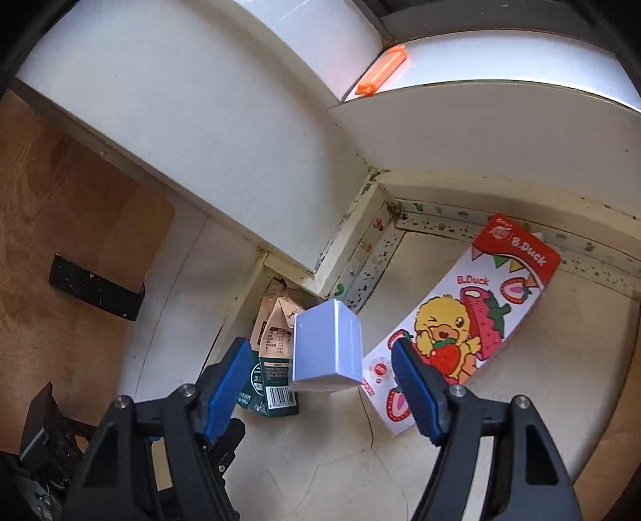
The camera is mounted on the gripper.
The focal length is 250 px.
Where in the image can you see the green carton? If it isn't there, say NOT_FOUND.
272,376
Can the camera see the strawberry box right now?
yes
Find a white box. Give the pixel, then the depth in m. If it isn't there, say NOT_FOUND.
326,346, 0.097 m
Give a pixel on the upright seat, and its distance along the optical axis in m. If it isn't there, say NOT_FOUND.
NOT_FOUND
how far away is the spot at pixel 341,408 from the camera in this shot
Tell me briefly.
Close to 0.169 m.
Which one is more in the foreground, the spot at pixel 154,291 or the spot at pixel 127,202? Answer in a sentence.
That's the spot at pixel 127,202.
